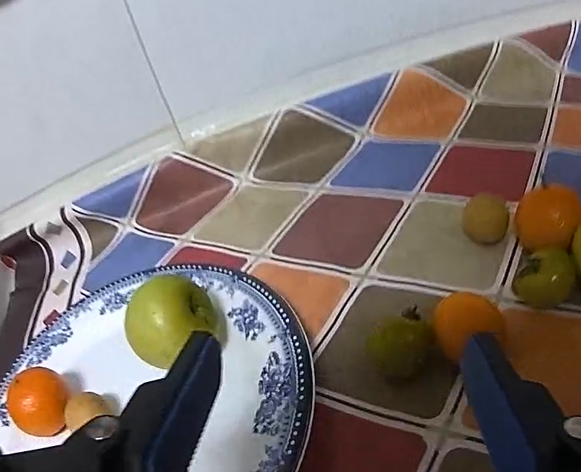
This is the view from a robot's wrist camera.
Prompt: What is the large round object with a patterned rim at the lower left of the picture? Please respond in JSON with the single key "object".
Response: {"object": "plate"}

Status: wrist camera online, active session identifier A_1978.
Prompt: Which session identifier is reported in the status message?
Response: A_1978

Prompt: What's the depth to the spot at (82,107)? A rough figure will do.
Response: Approximately 35cm.

Prompt: Need depth of the green apple seen at (170,320) from the camera. A rough figure will do.
Response: Approximately 22cm.

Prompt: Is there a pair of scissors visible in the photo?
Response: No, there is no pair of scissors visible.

Prompt: Compute the norm of the vector from the spot at (82,107) to the green apple seen at (170,320). A rough figure will do.
Response: Approximately 24cm.

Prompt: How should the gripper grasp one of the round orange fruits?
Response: Gently, with light, even pressure.

Prompt: From where this photo was taken, how far away is the blue-and-white plate seen at (270,407)? A rough figure will do.
Response: Approximately 19cm.

